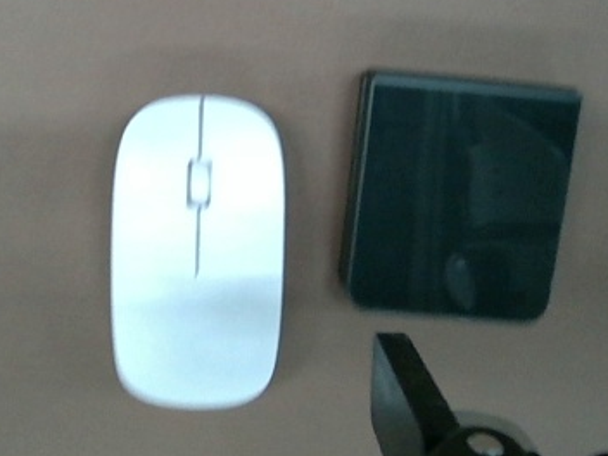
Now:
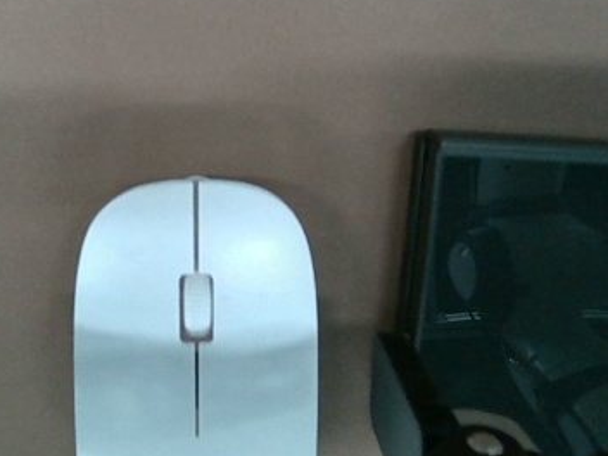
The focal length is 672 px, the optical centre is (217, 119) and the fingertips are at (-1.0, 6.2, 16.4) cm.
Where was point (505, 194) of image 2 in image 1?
[419, 117]
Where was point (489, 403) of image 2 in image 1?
[405, 270]
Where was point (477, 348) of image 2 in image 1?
[398, 233]
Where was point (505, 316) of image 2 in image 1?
[417, 212]
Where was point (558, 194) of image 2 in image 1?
[457, 119]
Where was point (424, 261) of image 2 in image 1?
[360, 167]
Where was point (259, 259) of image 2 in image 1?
[245, 154]
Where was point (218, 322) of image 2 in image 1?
[214, 194]
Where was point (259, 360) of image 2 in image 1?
[243, 223]
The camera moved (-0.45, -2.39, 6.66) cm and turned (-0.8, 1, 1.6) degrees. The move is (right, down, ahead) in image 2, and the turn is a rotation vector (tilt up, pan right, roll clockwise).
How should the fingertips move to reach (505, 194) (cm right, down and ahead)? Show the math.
Same point in image 1: (419, 117)
Lens distortion: small
Without the rotation = (419, 117) rotated by (0.8, -1, -1.6) degrees = (406, 102)
Shift in x = 406 - 505 = -99 px
Pixels from centre = 406 - 217 = 189 px
Depth = (focal length * move right - pixels from centre * move ahead) / shift = (672 * (-0.45) - 189 * 6.66) / (-99) = (-302.4 - 1258.74) / (-99) = -1561.14 / (-99) = 15.8 cm
Right of the camera = (x - centre x) * depth / focal length = (505 - 217) * 15.8 / 672 = 6.8 cm
Down from the camera = (y - centre y) * depth / focal length = (194 - 119) * 15.8 / 672 = 1.8 cm
Offset = (right, down, depth) - fingertips = (6.8, 1.8, 15.8) - (-1.0, 6.2, 16.4) = (7.8, -4.4, -0.6) cm
Would the fingertips close on that exact spot? no
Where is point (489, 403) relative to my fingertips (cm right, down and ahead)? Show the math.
Same point in image 1: (405, 270)
Lens distortion: small
Without the rotation = (405, 270) rotated by (0.8, -1, -1.6) degrees = (396, 254)
Shift in y = 254 - 403 = -149 px
Pixels from centre = 254 - 119 = 135 px
Depth = (focal length * move down - pixels from centre * move ahead) / shift = (672 * (-2.39) - 135 * 6.66) / (-149) = (-1606.08 - 899.1) / (-149) = -2505.18 / (-149) = 16.8 cm
Right of the camera = (x - centre x) * depth / focal length = (489 - 217) * 16.8 / 672 = 6.8 cm
Down from the camera = (y - centre y) * depth / focal length = (403 - 119) * 16.8 / 672 = 7.1 cm
Offset = (right, down, depth) - fingertips = (6.8, 7.1, 16.8) - (-1.0, 6.2, 16.4) = (7.8, 0.9, 0.4) cm
Would the fingertips close on that exact spot? no
